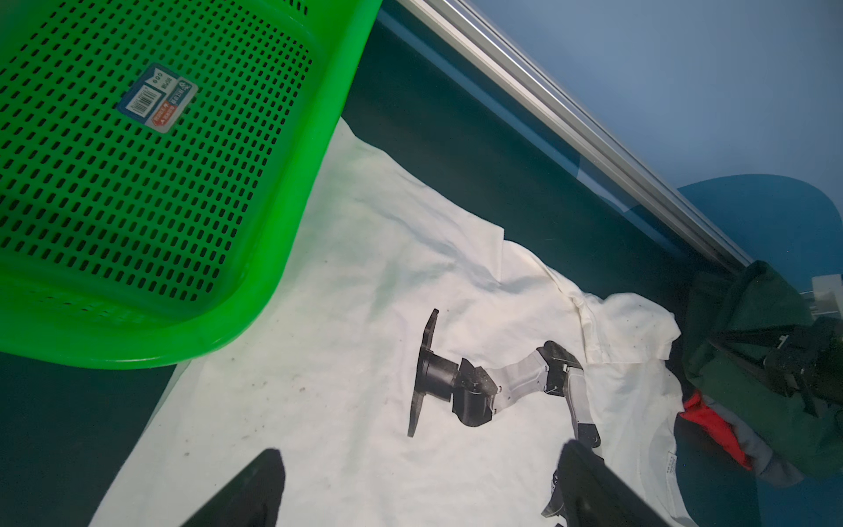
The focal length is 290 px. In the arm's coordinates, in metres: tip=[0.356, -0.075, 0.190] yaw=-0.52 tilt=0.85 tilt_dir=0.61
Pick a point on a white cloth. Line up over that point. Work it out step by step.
White cloth: at (305, 388)
Where the gripper would land: (319, 399)
Gap right in the picture ≈ -0.012 m
Gap up in the picture ≈ 0.008 m
Picture right, in the arm's axes = (cos(yaw), sin(yaw)) = (cos(-0.52), sin(-0.52)) = (0.868, -0.497)
Picture up, in the arm's axes = (-sin(yaw), cos(yaw)) = (0.497, 0.868)
Move = gap right × picture right + gap up × picture up = -0.012 × (0.868, -0.497) + 0.008 × (0.497, 0.868) = (-0.006, 0.013) m
New position = tip + move = (0.356, -0.075) + (-0.006, 0.013) = (0.350, -0.062) m
Length of the move = √((-0.006)² + 0.013²) = 0.014 m
Already lined up (within 0.02 m)? 0.014 < 0.02, so yes
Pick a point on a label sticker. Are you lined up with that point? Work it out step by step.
Label sticker: at (156, 99)
Where the gripper would land: (319, 399)
Gap right in the picture ≈ -0.148 m
Gap up in the picture ≈ 0.221 m
Picture right, in the arm's axes = (cos(yaw), sin(yaw)) = (cos(-0.52), sin(-0.52)) = (0.868, -0.497)
Picture up, in the arm's axes = (-sin(yaw), cos(yaw)) = (0.497, 0.868)
Move = gap right × picture right + gap up × picture up = -0.148 × (0.868, -0.497) + 0.221 × (0.497, 0.868) = (-0.019, 0.265) m
New position = tip + move = (0.356, -0.075) + (-0.019, 0.265) = (0.337, 0.190) m
Length of the move = √((-0.019)² + 0.265²) = 0.266 m
Lined up (within 0.02 m)? 0.266 ≥ 0.02, so no
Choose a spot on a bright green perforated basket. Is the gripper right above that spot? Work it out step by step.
Bright green perforated basket: at (150, 224)
Where the gripper would land: (319, 399)
Gap right in the picture ≈ -0.134 m
Gap up in the picture ≈ 0.121 m
Picture right, in the arm's axes = (cos(yaw), sin(yaw)) = (cos(-0.52), sin(-0.52)) = (0.868, -0.497)
Picture up, in the arm's axes = (-sin(yaw), cos(yaw)) = (0.497, 0.868)
Move = gap right × picture right + gap up × picture up = -0.134 × (0.868, -0.497) + 0.121 × (0.497, 0.868) = (-0.056, 0.172) m
New position = tip + move = (0.356, -0.075) + (-0.056, 0.172) = (0.300, 0.097) m
Length of the move = √((-0.056)² + 0.172²) = 0.181 m
Lined up (within 0.02 m)? 0.181 ≥ 0.02, so no
